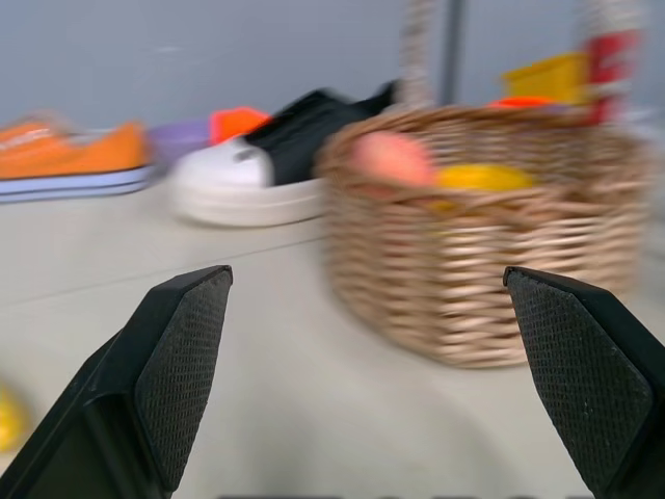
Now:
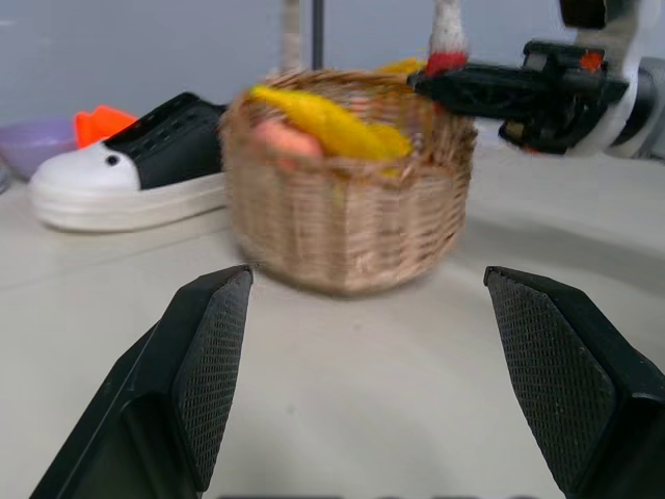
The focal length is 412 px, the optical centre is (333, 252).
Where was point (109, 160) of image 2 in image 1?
[239, 157]
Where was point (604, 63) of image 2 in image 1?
out of view
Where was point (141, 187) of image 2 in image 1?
[269, 184]
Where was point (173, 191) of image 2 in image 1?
[299, 190]
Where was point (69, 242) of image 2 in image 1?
[198, 236]
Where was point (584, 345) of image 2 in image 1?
on the gripper
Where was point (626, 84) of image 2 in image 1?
out of view
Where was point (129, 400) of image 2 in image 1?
on the gripper
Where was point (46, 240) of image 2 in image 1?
[179, 232]
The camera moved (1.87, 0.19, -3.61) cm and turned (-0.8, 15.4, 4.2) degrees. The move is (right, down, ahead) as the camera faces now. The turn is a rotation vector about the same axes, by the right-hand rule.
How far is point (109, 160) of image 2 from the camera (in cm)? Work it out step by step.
In image 1: (239, 157)
Lens distortion: small
Without the rotation = (239, 157) rotated by (0.8, -15.4, -4.2) degrees = (103, 152)
Disparity in y = 152 - 160 = -8 px, too small to triangulate
Estimated depth: about 38.0 cm
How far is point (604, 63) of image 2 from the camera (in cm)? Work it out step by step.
In image 1: out of view, so can't triangulate
Estimated depth: about 22.7 cm
